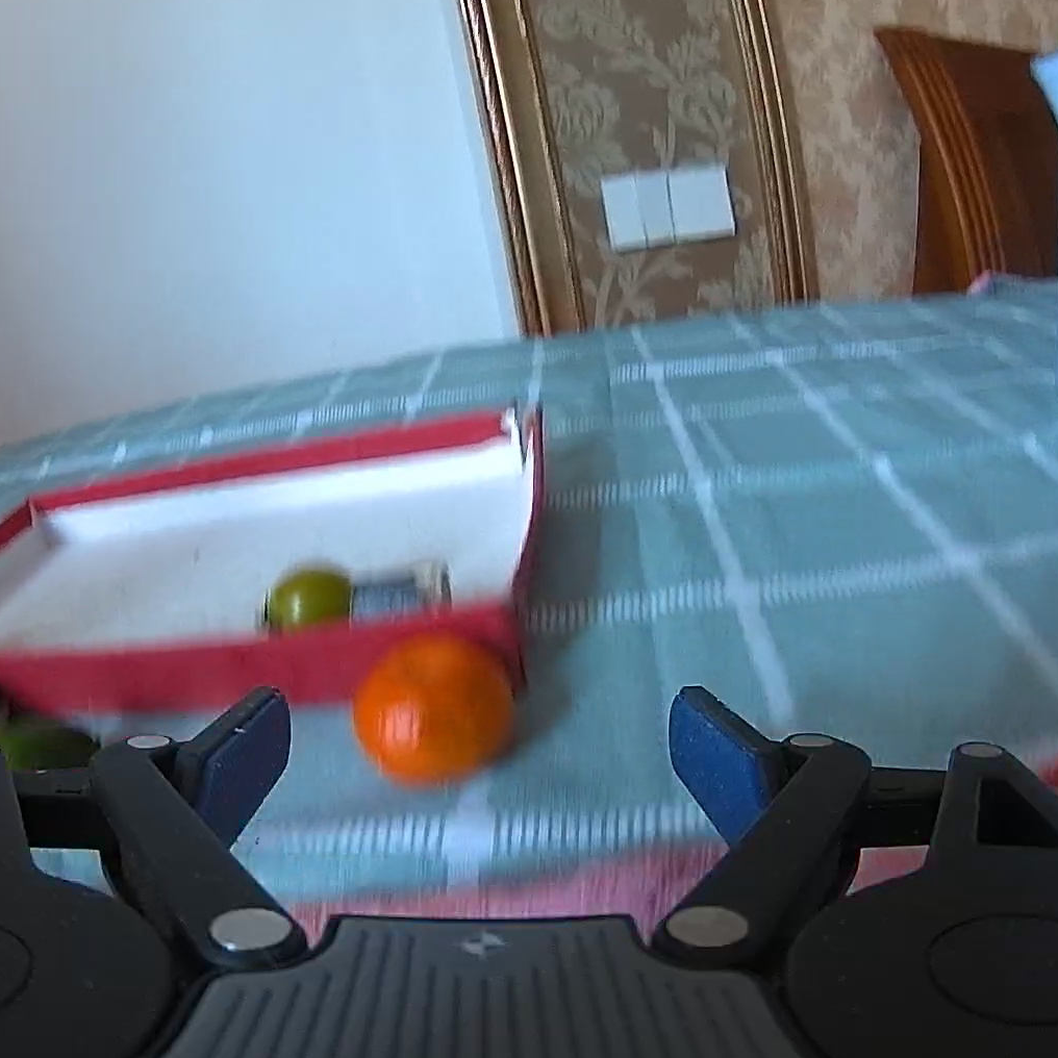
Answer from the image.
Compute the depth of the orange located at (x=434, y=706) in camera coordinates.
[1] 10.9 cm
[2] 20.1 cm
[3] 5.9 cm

2

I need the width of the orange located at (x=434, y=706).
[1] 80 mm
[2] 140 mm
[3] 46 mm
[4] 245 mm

3

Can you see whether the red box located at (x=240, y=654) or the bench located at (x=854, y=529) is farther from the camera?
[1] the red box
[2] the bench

2

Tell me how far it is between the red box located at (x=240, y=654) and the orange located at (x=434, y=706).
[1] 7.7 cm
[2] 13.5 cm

1

